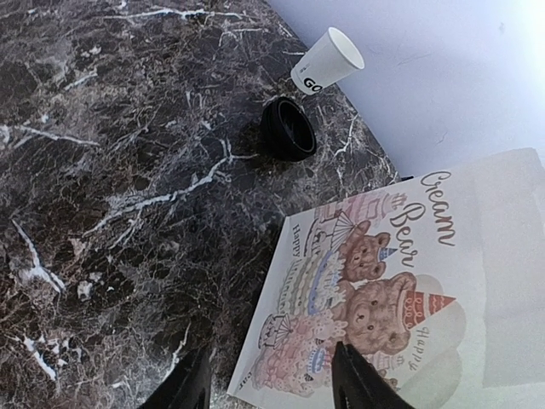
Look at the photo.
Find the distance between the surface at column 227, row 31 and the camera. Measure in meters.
Estimated at 0.421 meters.
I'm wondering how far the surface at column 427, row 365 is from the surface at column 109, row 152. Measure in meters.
About 0.304 meters, straight-line.
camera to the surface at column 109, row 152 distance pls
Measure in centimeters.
24.6 centimeters.
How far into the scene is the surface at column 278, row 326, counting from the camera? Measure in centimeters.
Maybe 25.4 centimeters.
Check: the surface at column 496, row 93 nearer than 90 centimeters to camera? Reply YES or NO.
YES.
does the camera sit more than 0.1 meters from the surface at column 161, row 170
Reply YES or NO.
YES.
